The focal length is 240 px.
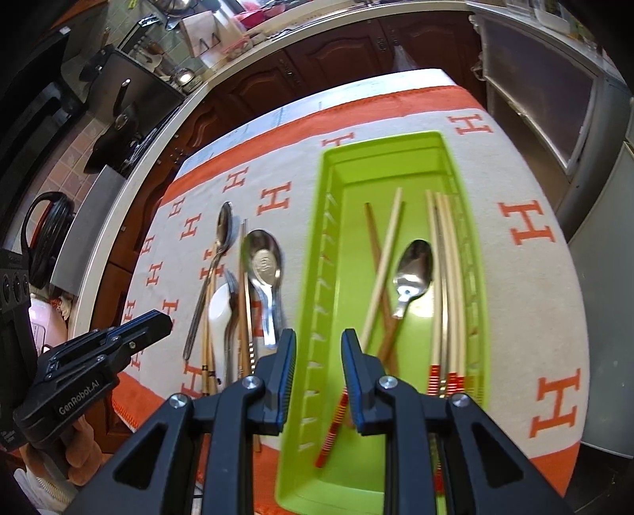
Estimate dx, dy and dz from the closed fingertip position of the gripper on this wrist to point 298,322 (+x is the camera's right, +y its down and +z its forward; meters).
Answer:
(-0.013, -0.004, 0.026)

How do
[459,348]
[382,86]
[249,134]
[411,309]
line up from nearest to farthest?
1. [459,348]
2. [411,309]
3. [382,86]
4. [249,134]

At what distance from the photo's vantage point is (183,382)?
23.8 centimetres

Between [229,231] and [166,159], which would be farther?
[166,159]

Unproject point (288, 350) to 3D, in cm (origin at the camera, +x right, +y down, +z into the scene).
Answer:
(-1.3, 3.4, 10.3)

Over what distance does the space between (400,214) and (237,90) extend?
0.979 meters

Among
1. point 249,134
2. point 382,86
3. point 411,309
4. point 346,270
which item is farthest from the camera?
point 249,134

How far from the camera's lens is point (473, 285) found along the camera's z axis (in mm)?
129

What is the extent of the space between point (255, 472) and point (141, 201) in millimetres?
662

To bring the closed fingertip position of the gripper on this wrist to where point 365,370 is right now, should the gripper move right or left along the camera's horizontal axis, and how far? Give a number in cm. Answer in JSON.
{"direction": "right", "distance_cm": 1.7}

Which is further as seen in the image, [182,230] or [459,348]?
[182,230]

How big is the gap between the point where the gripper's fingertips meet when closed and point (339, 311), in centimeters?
6.5

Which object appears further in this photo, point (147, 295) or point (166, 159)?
point (166, 159)

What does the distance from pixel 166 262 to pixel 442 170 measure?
0.414 m

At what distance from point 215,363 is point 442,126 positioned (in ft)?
1.221

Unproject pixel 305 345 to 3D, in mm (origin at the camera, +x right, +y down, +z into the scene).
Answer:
(-8, 49, 157)

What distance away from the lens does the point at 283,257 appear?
0.797ft

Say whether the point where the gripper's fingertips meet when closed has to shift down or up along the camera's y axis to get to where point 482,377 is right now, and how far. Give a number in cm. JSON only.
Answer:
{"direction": "down", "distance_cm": 1.8}

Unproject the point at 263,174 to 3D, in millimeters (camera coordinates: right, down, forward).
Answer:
(-78, -141, 322)

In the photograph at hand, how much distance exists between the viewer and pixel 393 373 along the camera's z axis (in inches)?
6.03

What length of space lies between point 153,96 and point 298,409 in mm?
1144

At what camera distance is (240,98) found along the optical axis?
79.1 centimetres

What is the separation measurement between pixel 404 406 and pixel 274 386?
0.151 feet

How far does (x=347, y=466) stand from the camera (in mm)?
137

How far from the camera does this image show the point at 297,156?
0.306 meters

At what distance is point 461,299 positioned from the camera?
14.9 centimetres

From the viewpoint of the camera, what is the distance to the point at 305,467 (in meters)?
0.133
